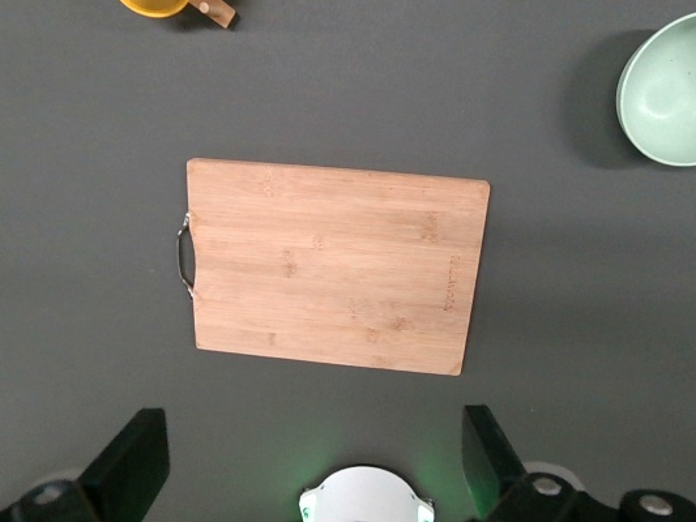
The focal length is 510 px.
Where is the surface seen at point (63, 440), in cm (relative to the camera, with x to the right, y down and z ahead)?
(-40.6, 25.6, 72.3)

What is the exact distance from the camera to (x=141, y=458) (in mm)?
133

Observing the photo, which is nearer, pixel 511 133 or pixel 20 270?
pixel 511 133

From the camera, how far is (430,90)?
51.4cm

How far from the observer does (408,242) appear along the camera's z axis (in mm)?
559

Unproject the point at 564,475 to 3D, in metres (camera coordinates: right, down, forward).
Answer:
(0.285, 0.283, 0.668)

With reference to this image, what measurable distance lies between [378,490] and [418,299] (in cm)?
27.5

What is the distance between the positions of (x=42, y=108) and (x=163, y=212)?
0.172 m

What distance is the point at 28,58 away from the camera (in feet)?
1.765

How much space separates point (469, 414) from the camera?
0.145 meters

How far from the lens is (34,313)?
65.2 centimetres

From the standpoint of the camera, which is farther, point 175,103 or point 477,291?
point 477,291

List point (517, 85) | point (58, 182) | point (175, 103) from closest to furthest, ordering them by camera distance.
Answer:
point (517, 85), point (175, 103), point (58, 182)

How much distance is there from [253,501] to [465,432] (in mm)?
680

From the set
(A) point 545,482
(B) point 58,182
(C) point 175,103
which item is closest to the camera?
(A) point 545,482

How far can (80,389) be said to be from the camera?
0.689 metres

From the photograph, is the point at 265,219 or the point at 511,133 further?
the point at 265,219

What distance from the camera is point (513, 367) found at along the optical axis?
618 millimetres

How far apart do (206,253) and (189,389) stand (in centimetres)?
20.1

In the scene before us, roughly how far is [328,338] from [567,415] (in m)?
0.316

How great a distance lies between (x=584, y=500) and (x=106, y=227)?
1.988ft

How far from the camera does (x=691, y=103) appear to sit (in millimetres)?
492

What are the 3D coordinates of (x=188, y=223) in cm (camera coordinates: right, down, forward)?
(-18.4, -4.3, 58.4)
